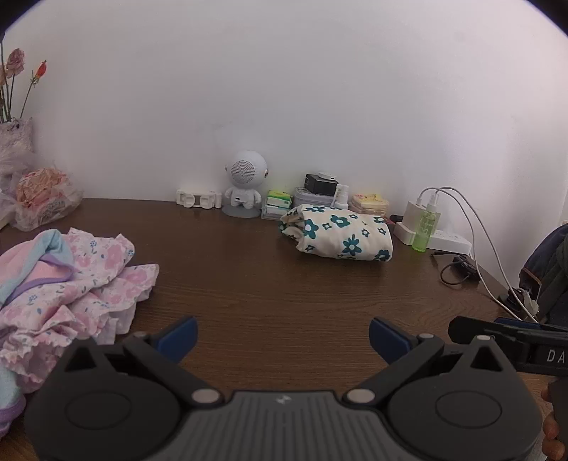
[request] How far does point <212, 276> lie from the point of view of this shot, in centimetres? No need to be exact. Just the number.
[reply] 32
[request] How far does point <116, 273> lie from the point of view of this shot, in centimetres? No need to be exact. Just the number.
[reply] 25
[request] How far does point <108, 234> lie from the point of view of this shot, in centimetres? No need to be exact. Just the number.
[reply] 37
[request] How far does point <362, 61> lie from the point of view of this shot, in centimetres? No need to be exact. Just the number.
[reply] 45
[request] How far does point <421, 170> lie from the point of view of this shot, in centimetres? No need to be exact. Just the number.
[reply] 58
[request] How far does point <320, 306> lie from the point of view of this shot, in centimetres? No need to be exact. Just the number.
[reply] 30
